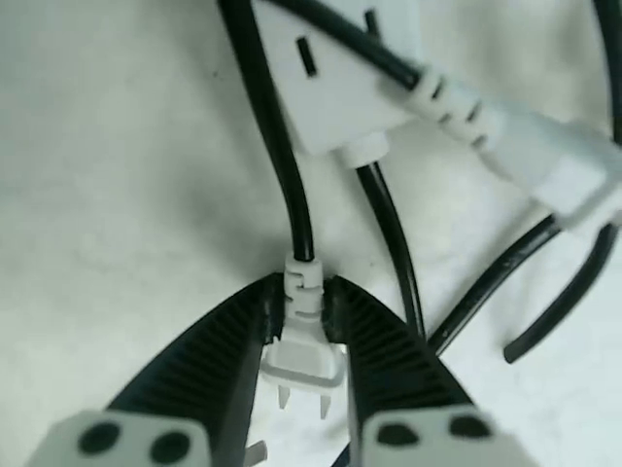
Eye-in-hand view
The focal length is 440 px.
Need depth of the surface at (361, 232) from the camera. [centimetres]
11.2 cm
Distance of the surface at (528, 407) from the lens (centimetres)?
13.8 cm
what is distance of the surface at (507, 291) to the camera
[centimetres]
11.9 cm
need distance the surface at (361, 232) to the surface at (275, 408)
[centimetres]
6.8 cm
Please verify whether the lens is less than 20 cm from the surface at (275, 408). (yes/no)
yes
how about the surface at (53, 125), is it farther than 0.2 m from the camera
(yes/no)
no
